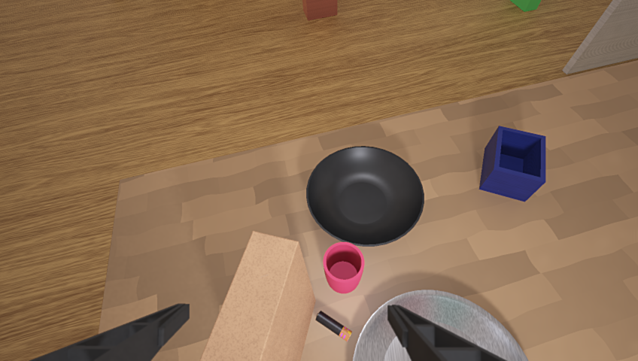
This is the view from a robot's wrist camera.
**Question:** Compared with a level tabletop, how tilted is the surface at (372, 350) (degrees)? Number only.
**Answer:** 21

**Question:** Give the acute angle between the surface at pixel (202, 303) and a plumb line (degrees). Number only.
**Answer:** 90

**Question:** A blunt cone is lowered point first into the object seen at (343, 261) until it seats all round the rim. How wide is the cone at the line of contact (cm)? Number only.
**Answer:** 4.6

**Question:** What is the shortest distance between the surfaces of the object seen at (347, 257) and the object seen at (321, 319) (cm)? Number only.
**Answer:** 3.3

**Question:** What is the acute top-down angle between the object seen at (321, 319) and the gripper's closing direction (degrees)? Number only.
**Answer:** 32

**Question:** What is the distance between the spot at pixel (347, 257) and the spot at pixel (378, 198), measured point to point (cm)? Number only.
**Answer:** 12.6

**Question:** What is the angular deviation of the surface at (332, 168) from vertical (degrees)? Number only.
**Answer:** 45

